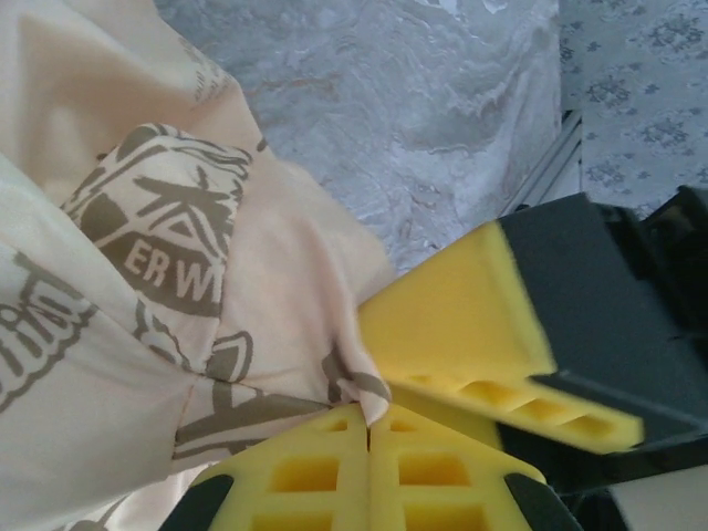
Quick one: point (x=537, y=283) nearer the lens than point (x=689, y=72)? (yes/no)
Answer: yes
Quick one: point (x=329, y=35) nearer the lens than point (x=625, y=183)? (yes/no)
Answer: yes
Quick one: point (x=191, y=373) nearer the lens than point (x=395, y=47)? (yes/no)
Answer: yes
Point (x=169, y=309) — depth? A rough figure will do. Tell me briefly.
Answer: 93 mm or so.
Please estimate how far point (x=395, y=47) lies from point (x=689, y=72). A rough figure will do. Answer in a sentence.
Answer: My estimate is 421 mm.
